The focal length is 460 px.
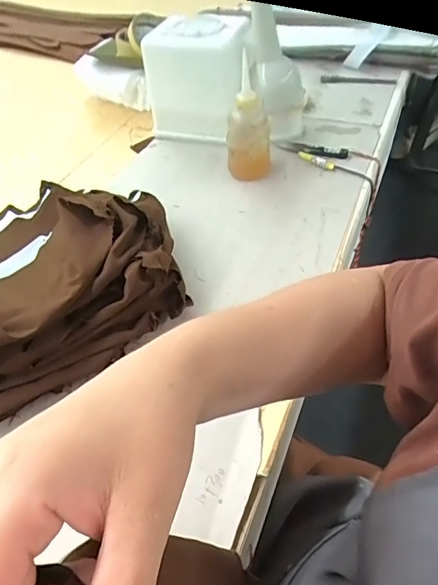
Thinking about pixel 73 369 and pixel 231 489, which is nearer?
pixel 231 489

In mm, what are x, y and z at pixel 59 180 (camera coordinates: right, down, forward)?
(-269, -189, 782)

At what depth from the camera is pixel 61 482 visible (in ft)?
0.48

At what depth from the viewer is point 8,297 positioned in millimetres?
493

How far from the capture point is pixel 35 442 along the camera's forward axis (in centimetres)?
15.1

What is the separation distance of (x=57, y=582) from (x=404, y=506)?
0.565 feet

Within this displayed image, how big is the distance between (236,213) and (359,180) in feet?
0.65

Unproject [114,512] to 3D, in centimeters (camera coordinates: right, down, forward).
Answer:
(-3.5, 7.3, 15.4)

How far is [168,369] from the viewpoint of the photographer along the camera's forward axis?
19.3cm

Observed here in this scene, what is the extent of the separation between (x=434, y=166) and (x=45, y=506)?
232.6 cm

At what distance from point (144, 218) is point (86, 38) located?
72.9 cm

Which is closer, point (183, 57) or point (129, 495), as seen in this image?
point (129, 495)

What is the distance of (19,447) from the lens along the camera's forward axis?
0.15 m

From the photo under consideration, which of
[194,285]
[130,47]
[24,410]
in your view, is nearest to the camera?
[24,410]

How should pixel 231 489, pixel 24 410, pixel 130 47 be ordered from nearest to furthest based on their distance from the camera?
pixel 231 489, pixel 24 410, pixel 130 47

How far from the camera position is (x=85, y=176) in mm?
762

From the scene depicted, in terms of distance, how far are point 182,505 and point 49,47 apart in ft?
3.41

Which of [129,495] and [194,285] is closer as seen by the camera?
[129,495]

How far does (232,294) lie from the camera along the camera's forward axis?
545mm

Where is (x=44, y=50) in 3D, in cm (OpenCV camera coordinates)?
(-39.3, -54.5, 104.5)

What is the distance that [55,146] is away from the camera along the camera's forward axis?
0.82 metres

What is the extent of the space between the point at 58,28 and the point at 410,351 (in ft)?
3.60

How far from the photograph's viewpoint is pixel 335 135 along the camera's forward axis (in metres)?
0.78
